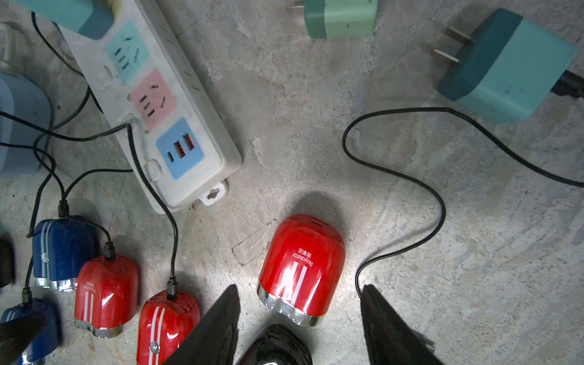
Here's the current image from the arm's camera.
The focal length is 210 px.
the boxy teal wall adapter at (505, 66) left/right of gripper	Right
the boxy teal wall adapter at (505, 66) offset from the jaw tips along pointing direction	6.4 cm
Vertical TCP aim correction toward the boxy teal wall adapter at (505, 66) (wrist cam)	Up
